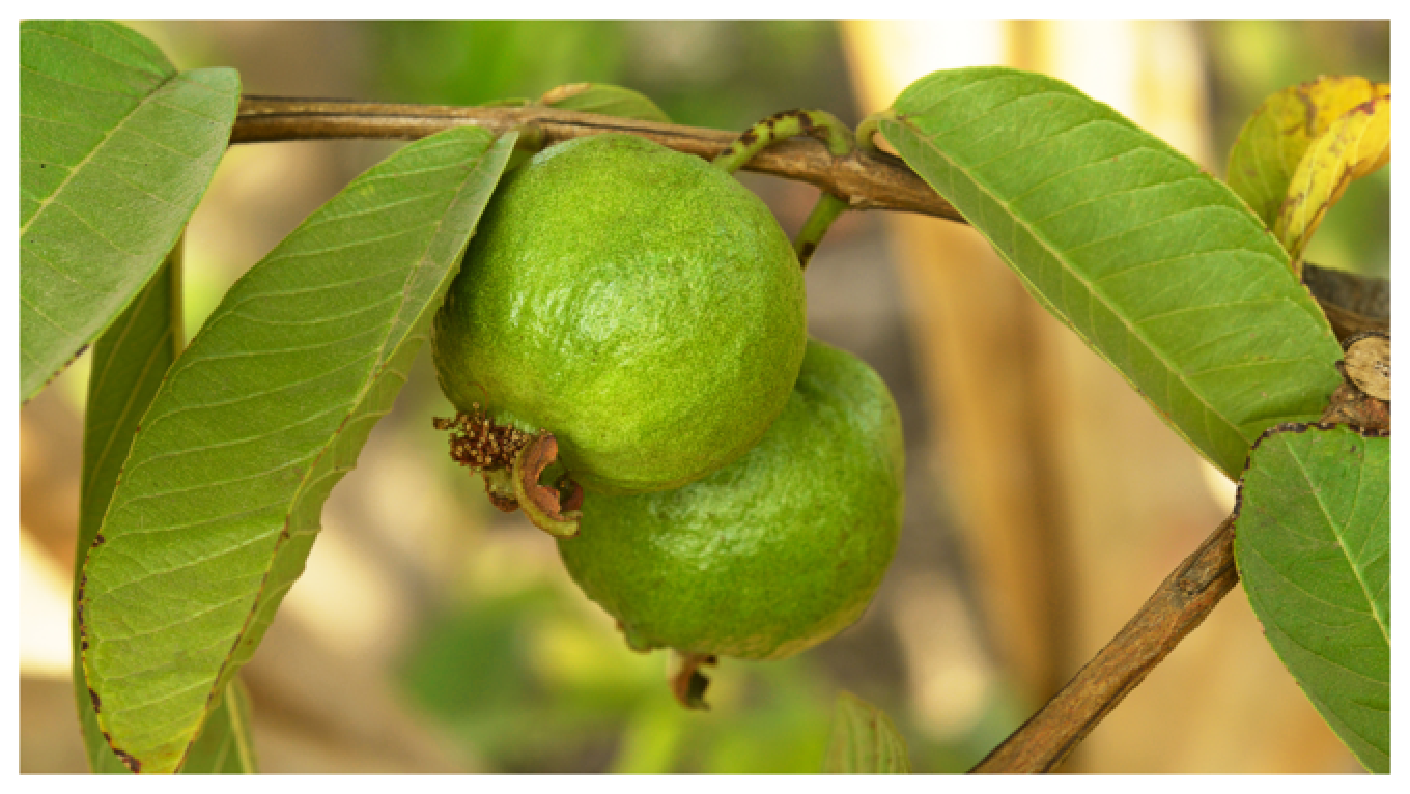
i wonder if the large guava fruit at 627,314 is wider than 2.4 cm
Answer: Yes.
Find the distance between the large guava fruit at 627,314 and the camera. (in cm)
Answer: From where the picture was taken, the large guava fruit at 627,314 is about 21.1 cm away.
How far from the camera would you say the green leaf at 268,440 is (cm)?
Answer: Along the camera's viewing axis, the green leaf at 268,440 is 20.4 cm out.
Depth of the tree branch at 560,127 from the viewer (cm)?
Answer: In this image, the depth of the tree branch at 560,127 is roughly 24.7 cm.
